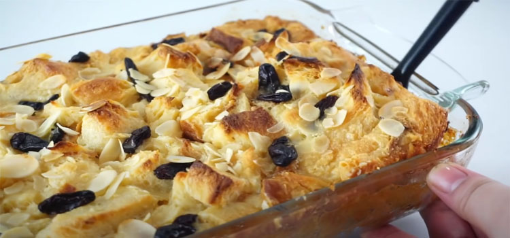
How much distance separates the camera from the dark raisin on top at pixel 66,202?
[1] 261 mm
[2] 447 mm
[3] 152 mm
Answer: 1
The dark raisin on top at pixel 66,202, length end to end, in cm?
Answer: 2.0 cm.
